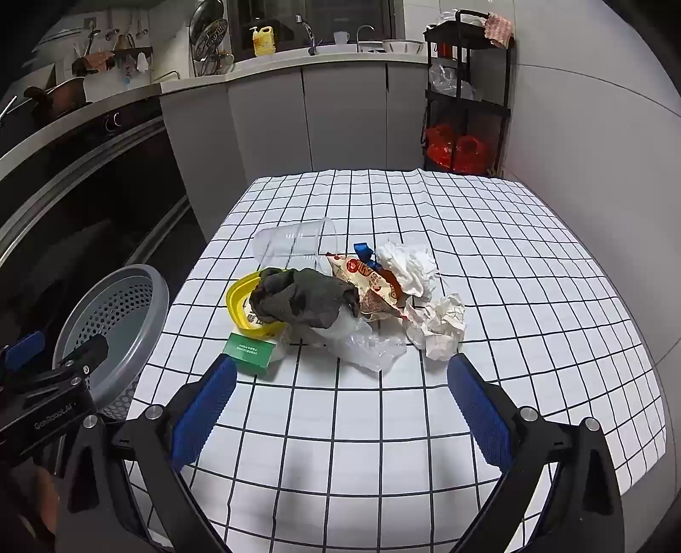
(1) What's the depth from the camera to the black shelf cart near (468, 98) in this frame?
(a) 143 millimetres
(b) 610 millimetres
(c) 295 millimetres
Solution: b
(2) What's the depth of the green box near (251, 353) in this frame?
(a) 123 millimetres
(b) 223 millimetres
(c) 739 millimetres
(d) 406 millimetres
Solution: b
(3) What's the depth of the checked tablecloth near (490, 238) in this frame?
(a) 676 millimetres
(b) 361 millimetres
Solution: b
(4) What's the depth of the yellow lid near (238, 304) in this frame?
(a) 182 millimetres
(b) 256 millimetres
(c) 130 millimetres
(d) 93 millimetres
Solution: b
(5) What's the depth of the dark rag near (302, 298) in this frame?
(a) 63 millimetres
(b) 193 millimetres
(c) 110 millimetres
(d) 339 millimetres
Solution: b
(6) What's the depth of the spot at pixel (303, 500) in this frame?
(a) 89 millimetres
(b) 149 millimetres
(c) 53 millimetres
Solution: b
